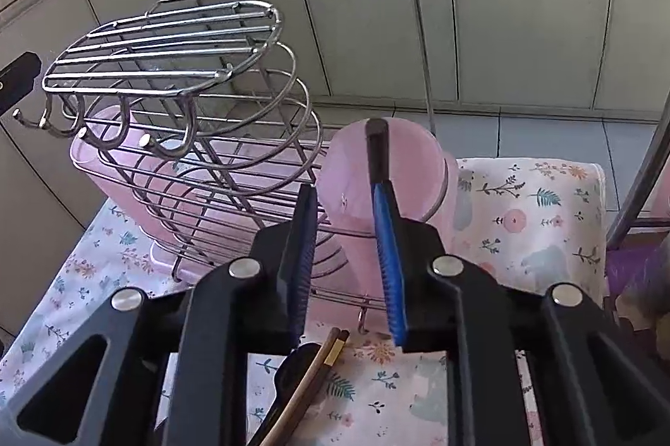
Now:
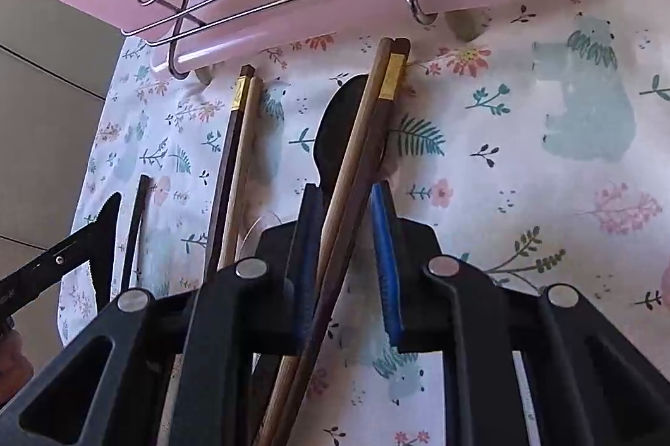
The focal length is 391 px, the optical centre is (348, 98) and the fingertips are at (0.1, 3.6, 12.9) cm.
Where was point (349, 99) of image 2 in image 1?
[304, 357]
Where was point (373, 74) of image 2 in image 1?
[323, 348]
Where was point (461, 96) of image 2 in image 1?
[370, 372]
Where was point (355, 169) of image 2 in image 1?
[302, 398]
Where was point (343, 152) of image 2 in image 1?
[294, 385]
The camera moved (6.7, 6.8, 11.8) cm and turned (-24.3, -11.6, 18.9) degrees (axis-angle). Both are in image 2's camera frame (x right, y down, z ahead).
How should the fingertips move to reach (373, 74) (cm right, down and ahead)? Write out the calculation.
Match in image 1: (323, 348)
Lens distortion: too large to triangulate
Depth ≈ 17.4 cm
Right of the camera = (x − centre x) × depth ÷ focal length = (373 − 348) × 17.4 ÷ 391 = 1.1 cm
Down from the camera = (y − centre y) × depth ÷ focal length = (74 − 98) × 17.4 ÷ 391 = -1.1 cm
From the fingertips = (right, down, depth) − fingertips = (1.1, -1.1, 17.4) − (0.1, 3.6, 12.9) = (1.0, -4.7, 4.5) cm
Is that point where the fingertips would close? no
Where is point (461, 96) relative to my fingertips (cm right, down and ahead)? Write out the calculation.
Match in image 1: (370, 372)
Lens distortion: too large to triangulate
Depth ≈ 16.1 cm
Right of the camera = (x − centre x) × depth ÷ focal length = (461 − 348) × 16.1 ÷ 391 = 4.7 cm
Down from the camera = (y − centre y) × depth ÷ focal length = (96 − 98) × 16.1 ÷ 391 = -0.1 cm
From the fingertips = (right, down, depth) − fingertips = (4.7, -0.1, 16.1) − (0.1, 3.6, 12.9) = (4.6, -3.7, 3.2) cm
Is that point where the fingertips would close? no
